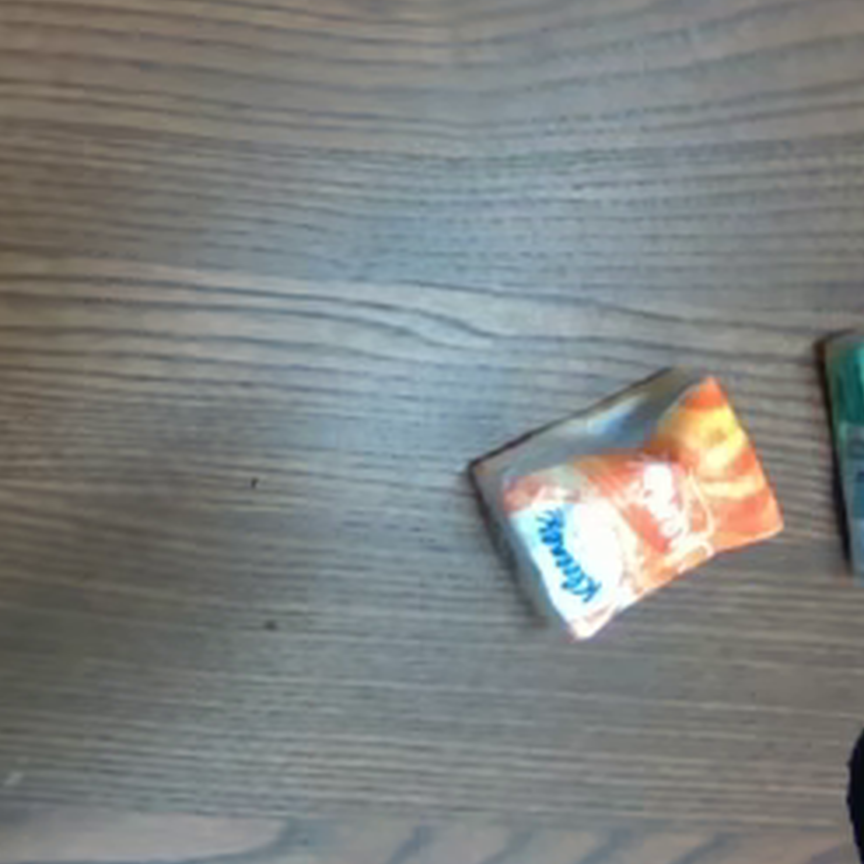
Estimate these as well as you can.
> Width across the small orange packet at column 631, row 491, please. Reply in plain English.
I'd put it at 5.3cm.
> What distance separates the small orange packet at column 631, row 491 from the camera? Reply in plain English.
Roughly 31.6cm.
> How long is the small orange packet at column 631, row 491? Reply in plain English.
I'd guess 7.6cm.
